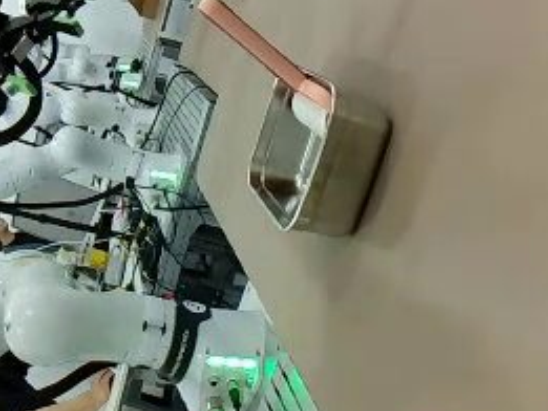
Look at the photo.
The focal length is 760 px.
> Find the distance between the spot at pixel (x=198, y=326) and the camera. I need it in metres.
1.120 m
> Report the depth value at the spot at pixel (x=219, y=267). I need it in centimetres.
256.7 cm
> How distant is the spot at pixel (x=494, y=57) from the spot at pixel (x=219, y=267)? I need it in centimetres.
212.4 cm
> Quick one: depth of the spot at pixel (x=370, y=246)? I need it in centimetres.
59.8 cm
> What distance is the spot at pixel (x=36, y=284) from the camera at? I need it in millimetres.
1038 mm
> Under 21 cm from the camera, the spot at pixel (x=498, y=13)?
No
